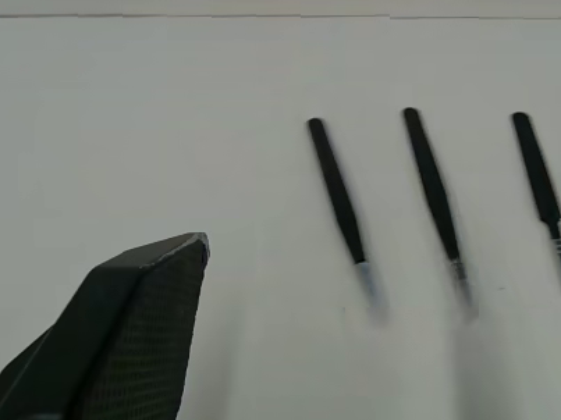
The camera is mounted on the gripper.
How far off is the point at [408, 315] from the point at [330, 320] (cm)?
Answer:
2.8cm
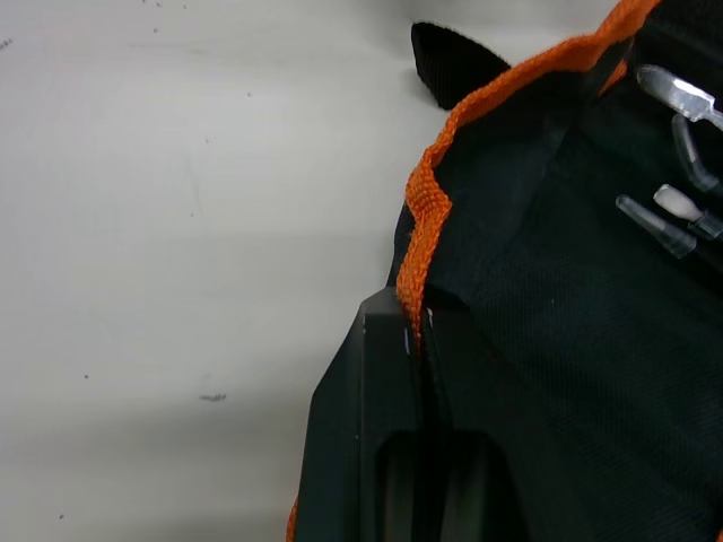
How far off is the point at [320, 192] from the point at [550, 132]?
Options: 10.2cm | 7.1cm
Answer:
7.1cm
